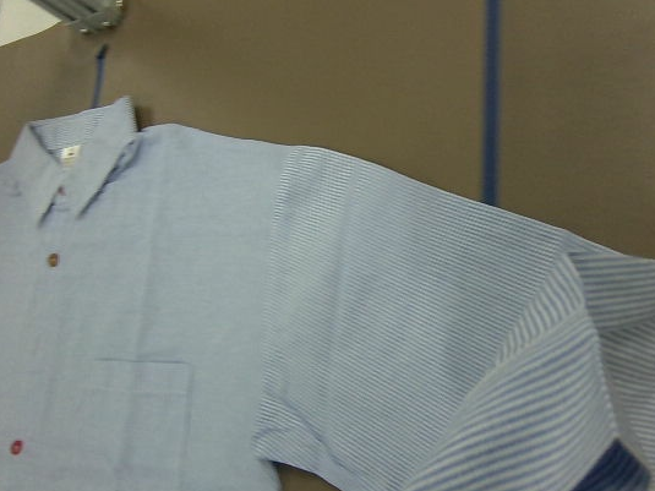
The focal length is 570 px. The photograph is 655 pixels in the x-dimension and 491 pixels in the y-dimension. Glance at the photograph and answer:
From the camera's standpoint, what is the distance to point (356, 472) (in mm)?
347

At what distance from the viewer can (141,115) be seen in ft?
1.815

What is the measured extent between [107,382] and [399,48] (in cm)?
35.9

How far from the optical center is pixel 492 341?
0.327 metres

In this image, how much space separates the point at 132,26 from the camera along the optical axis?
59.2 cm

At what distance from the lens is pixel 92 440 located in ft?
1.554

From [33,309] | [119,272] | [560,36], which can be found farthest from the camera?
[33,309]

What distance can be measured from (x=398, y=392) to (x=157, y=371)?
0.690ft

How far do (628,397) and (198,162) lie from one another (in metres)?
0.371

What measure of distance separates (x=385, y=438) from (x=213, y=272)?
7.59 inches

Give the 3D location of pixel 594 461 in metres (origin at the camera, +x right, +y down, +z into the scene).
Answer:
(0.086, 0.069, 0.179)

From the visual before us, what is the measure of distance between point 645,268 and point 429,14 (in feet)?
0.813

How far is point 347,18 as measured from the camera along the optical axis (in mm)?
452

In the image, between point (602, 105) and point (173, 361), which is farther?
point (173, 361)

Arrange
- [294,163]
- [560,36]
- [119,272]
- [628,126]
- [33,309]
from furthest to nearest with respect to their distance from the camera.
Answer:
[33,309]
[119,272]
[294,163]
[560,36]
[628,126]

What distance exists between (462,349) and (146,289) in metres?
0.280

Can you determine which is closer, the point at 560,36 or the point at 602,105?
the point at 602,105

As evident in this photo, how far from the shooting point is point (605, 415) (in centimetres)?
18.3

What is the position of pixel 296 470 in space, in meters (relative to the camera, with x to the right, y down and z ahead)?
(-0.020, 0.150, 0.379)

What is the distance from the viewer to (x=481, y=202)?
1.176 ft

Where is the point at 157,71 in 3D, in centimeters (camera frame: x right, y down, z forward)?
(-16.5, -16.9, 55.7)

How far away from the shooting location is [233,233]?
1.489 ft

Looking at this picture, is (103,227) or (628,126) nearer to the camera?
(628,126)
